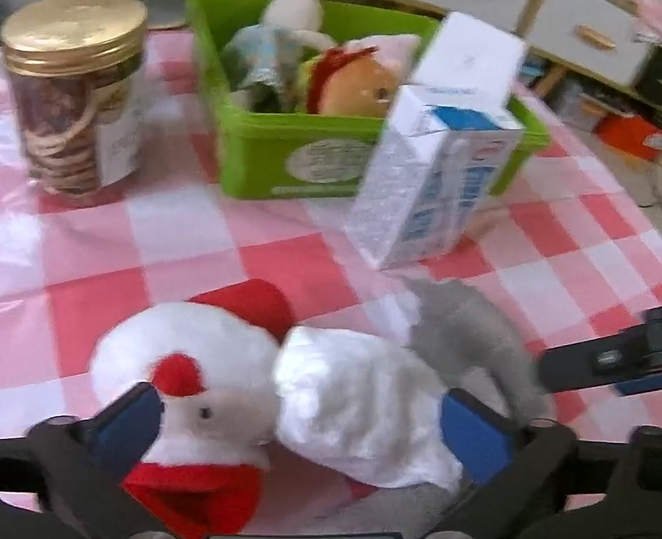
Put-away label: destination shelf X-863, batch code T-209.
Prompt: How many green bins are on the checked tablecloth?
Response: There is one green bin on the tablecloth.

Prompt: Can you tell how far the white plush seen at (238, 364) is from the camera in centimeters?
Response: 17.6

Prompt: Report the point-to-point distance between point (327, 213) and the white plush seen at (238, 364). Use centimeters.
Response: 16.6

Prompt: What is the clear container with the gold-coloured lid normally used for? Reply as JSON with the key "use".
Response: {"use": "storing things, such as food, in a closed jar"}

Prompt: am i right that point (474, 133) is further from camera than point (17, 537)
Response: Yep

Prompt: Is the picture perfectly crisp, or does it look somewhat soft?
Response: The picture looks somewhat soft and blurry rather than perfectly crisp.

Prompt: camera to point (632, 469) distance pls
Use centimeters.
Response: 7.3

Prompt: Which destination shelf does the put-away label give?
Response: Shelf X-863

